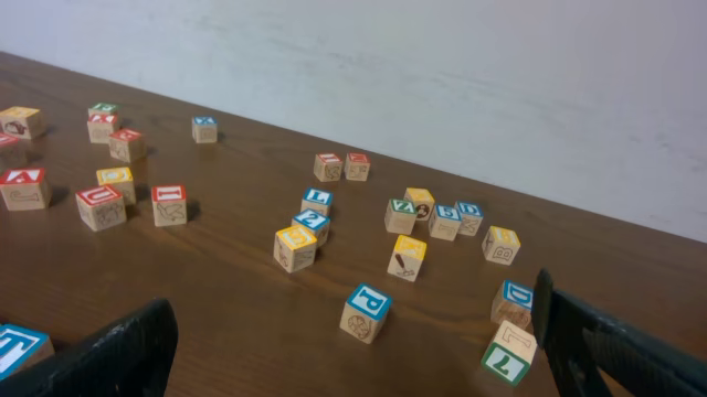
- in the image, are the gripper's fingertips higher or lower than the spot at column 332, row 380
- higher
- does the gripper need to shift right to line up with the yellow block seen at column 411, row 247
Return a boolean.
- true
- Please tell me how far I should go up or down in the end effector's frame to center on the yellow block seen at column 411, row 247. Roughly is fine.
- down 12cm
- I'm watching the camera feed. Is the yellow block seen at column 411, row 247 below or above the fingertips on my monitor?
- above
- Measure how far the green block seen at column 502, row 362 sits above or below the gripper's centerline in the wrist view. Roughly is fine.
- down 16cm
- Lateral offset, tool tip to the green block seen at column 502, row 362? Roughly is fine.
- right 12cm
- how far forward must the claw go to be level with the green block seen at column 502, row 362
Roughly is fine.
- 13cm
